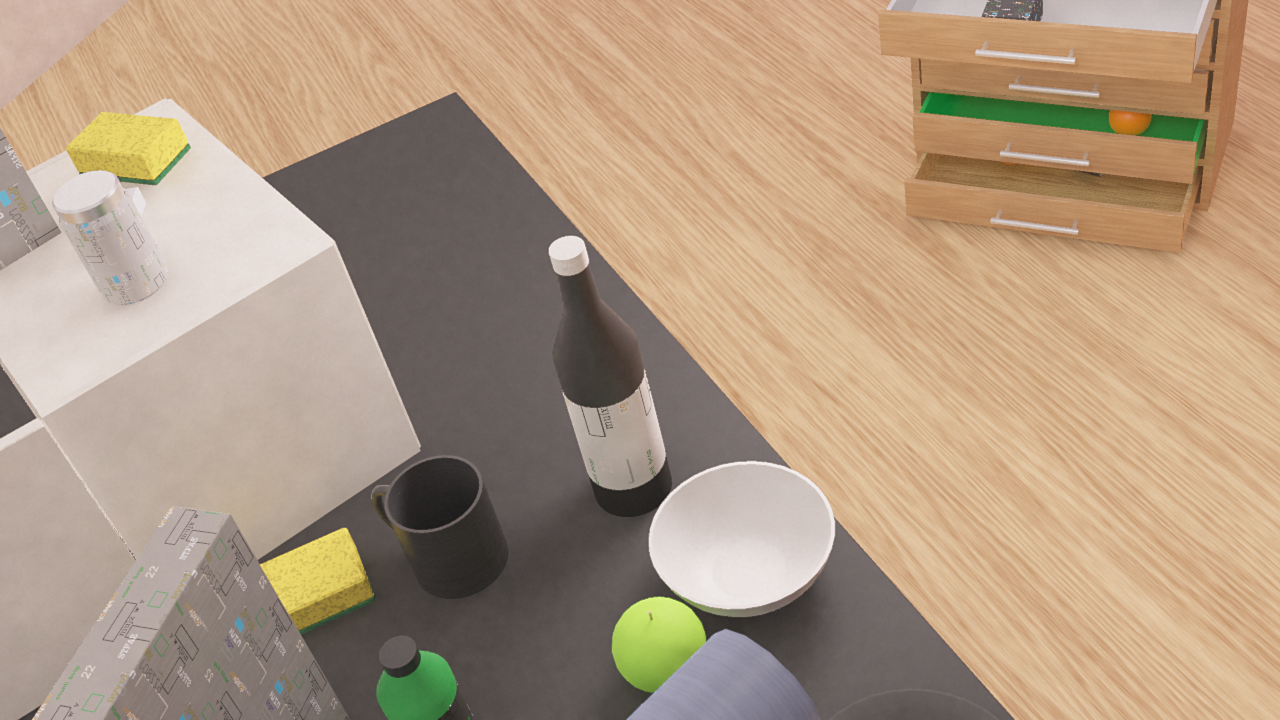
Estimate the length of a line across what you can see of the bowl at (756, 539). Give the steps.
True size ≈ 16.1 cm
Edges: (649, 539), (833, 539)
Size in the image = 833 - 649 = 184 px
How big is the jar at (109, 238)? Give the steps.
True size ≈ 11.8 cm
Edges: (76, 176), (142, 299)
Size in the image = sqrt((142 - 76)^2 + (299 - 176)^2) = 140 px
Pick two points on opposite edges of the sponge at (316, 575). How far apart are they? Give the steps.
True size ≈ 7.7 cm
Edges: (303, 546), (336, 618)
Size in the image = sqrt((336 - 303)^2 + (618 - 546)^2) = 79 px
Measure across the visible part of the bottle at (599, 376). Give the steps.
True size ≈ 7.4 cm
Edges: (561, 386), (643, 365)
Size in the image = sqrt((643 - 561)^2 + (386 - 365)^2) = 85 px
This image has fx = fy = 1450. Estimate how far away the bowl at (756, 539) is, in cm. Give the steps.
Depth = focal length * true size / size in the image = 1450 * 16.1 / 184 = 126.9 cm
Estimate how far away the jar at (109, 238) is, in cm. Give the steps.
Depth = focal length * true size / size in the image = 1450 * 11.8 / 140 = 122.2 cm
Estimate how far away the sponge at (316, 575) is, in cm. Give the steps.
Depth = focal length * true size / size in the image = 1450 * 7.7 / 79 = 141.3 cm
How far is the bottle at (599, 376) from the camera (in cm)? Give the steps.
Depth = focal length * true size / size in the image = 1450 * 7.4 / 85 = 126.2 cm
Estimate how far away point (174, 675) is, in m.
1.021
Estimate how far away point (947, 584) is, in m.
2.250
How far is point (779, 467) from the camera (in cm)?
130.7
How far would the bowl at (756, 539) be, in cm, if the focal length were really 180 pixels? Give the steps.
Depth = focal length * true size / size in the image = 180 * 16.1 / 184 = 15.8 cm
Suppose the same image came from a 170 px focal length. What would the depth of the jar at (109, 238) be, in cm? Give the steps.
Depth = focal length * true size / size in the image = 170 * 11.8 / 140 = 14.3 cm
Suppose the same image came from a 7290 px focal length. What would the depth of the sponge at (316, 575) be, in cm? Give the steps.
Depth = focal length * true size / size in the image = 7290 * 7.7 / 79 = 710.5 cm
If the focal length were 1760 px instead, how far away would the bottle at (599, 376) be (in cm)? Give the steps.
Depth = focal length * true size / size in the image = 1760 * 7.4 / 85 = 153.2 cm
